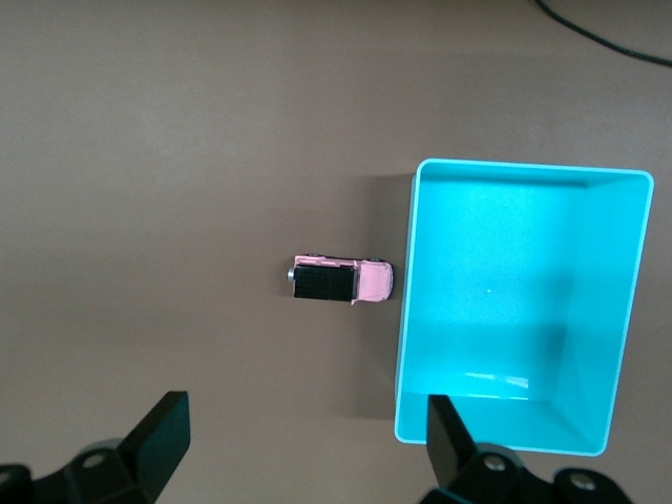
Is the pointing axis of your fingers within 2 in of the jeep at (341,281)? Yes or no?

yes

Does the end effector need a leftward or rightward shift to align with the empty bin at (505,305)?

right

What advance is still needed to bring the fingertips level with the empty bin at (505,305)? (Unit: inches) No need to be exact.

around 13 in

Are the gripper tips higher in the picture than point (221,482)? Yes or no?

yes

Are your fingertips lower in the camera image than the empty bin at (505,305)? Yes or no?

yes

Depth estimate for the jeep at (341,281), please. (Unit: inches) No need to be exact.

around 19 in

